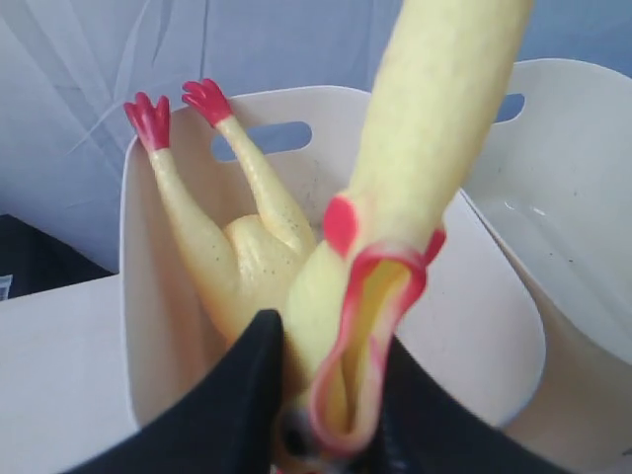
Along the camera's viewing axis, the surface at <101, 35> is 16.3in out.
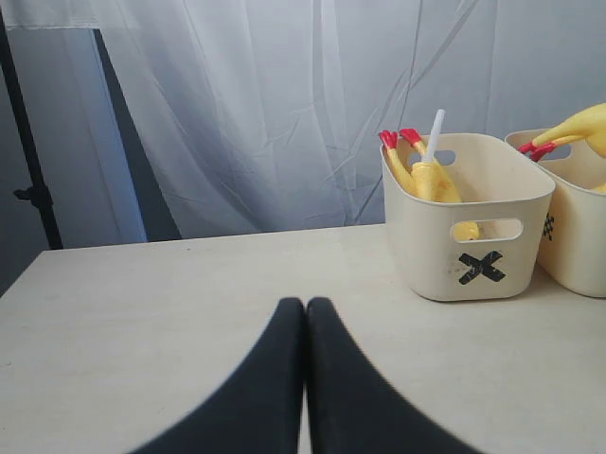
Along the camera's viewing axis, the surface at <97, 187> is 43.6in out.
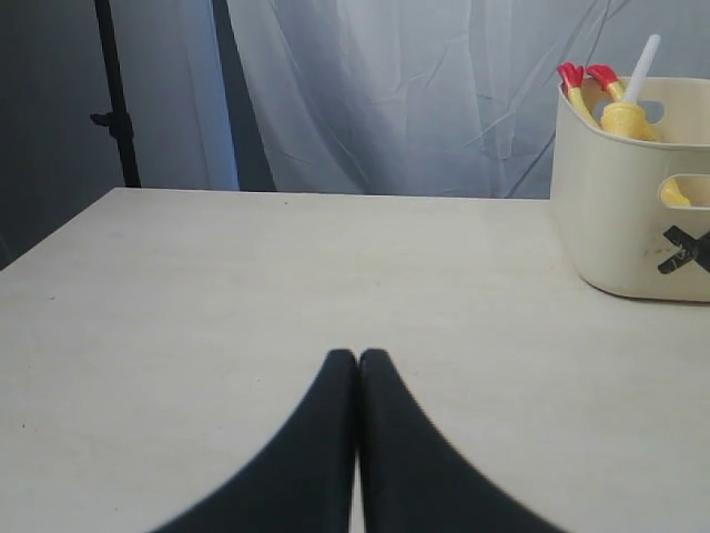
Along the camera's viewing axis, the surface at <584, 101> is 24.1in out.
